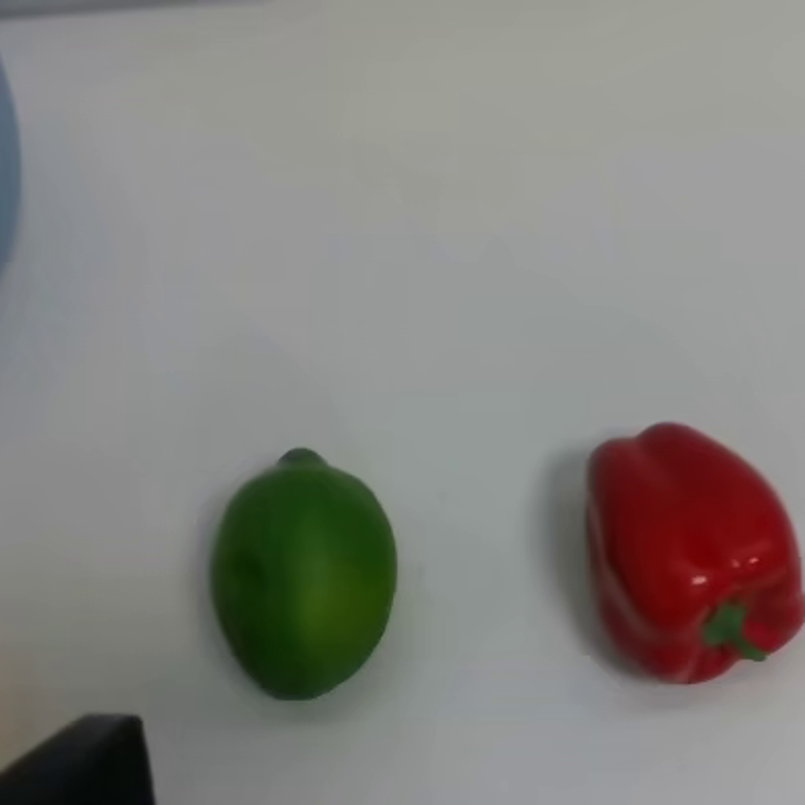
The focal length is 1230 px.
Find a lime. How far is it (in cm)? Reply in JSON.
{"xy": [302, 576], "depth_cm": 41.1}
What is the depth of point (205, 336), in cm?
51.0
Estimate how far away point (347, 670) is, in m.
0.428
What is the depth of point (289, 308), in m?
0.514
